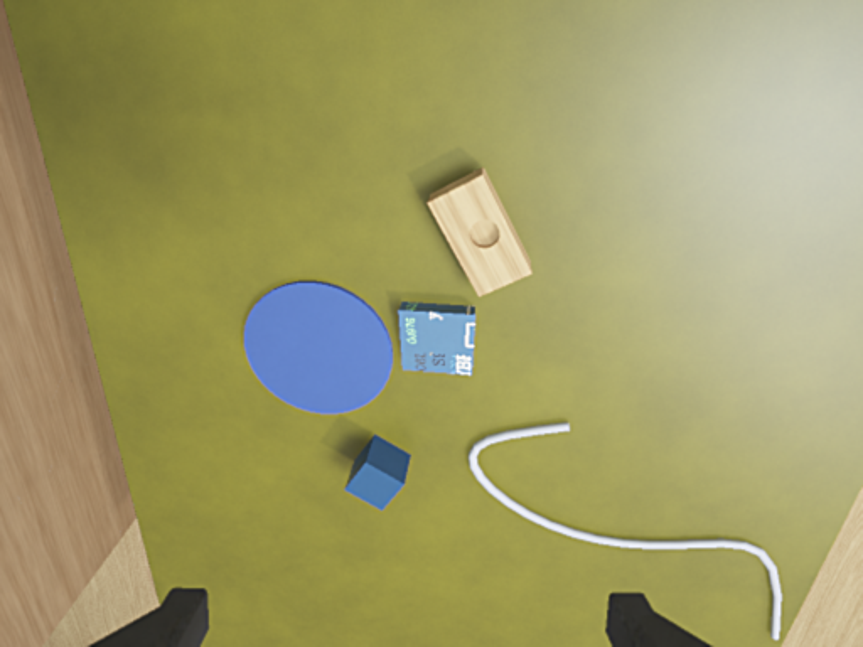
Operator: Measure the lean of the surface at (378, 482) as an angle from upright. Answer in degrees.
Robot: 89 deg.
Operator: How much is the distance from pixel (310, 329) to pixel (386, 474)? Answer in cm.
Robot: 11.4 cm.
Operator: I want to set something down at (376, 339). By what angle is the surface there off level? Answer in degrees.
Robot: 1 deg.
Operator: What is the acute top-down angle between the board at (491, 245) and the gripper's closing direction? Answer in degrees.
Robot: 59 deg.
